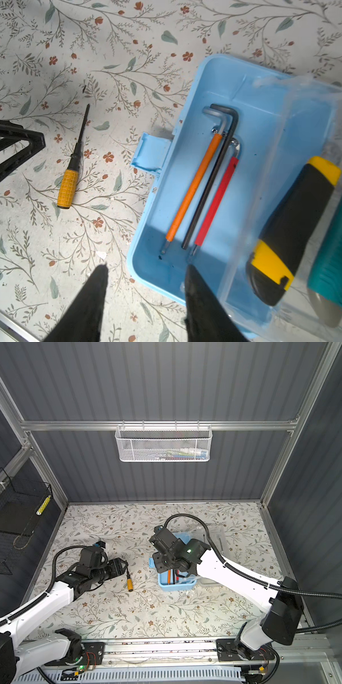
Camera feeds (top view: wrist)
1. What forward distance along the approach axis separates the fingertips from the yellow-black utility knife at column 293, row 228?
74 mm
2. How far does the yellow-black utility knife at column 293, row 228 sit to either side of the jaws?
Right: 141 mm
